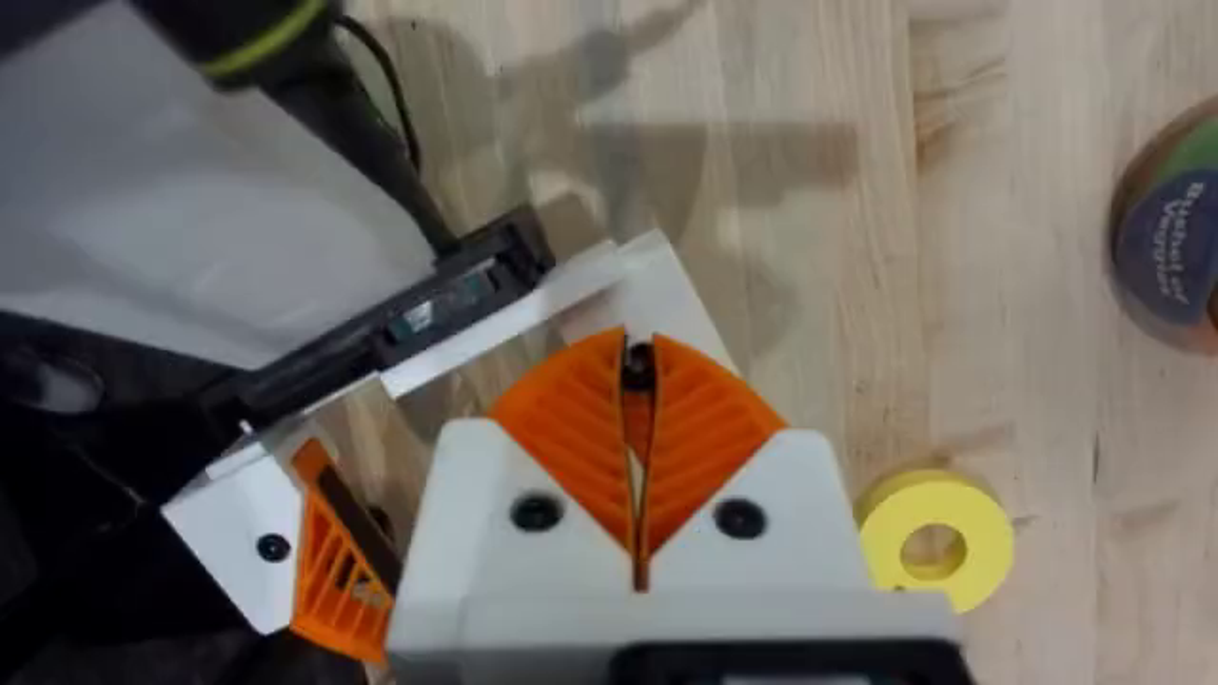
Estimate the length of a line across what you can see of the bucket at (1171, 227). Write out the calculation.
Actual size ≈ 11.1 cm
Edge pixels: (1162, 130), (1162, 339)
Size in the image = 339 - 130 = 209 px
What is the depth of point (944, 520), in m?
0.386
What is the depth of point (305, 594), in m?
0.219
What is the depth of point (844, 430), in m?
0.392
